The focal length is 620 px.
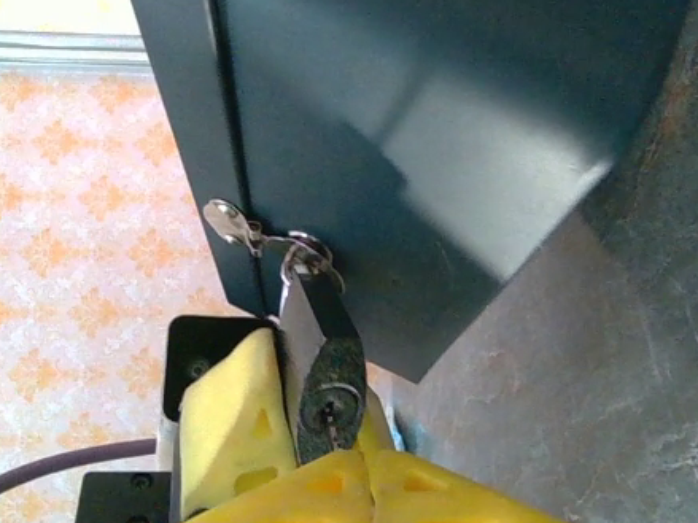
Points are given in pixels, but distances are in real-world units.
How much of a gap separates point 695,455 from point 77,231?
29.39 inches

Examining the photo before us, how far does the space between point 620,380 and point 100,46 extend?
0.784 m

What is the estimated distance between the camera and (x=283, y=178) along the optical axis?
12.7cm

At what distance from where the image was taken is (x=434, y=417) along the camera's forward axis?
0.454m

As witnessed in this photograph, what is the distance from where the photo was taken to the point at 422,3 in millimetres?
79

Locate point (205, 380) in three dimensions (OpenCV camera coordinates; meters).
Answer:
(-0.033, 0.028, 0.147)

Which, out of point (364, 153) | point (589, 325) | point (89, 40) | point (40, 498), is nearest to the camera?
point (364, 153)

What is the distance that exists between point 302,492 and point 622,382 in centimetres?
14.2

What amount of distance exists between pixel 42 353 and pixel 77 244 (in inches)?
5.26

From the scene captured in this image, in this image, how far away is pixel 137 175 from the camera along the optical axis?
0.786 meters

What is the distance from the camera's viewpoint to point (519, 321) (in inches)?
10.97

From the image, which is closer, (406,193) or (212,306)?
(406,193)

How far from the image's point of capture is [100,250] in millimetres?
762

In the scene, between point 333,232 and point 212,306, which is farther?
point 212,306

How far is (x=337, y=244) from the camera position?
0.142 m

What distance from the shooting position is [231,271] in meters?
0.182

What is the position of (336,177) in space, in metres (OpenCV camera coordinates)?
(-0.002, -0.016, 0.117)
